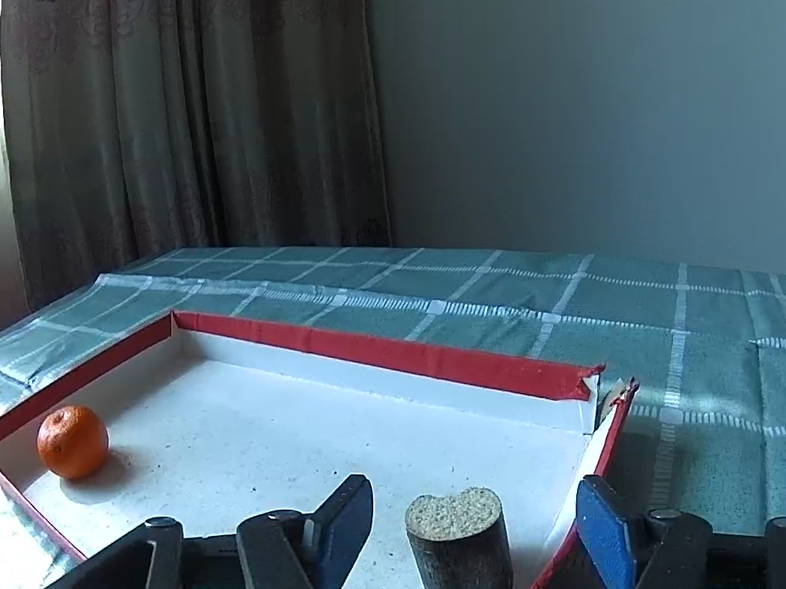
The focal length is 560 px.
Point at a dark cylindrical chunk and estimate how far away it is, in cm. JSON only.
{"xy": [458, 534], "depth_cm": 17.5}
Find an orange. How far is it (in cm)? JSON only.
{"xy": [70, 443], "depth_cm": 24.0}
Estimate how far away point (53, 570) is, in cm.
19.4
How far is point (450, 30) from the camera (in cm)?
105.7
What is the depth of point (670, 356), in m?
0.342
